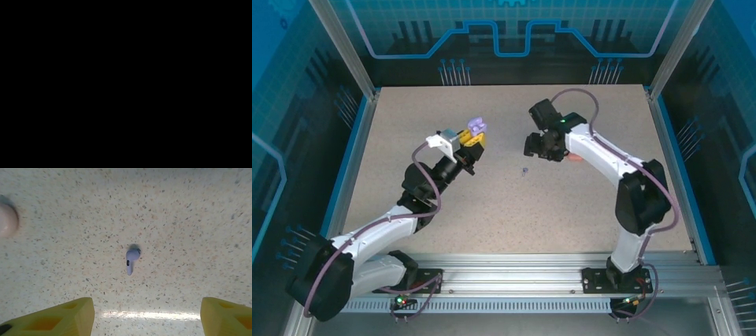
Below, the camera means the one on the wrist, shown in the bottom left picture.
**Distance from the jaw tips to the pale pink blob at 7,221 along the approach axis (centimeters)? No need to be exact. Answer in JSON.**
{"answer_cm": 15}

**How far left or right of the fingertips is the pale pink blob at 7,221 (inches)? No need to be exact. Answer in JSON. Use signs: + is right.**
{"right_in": -7}

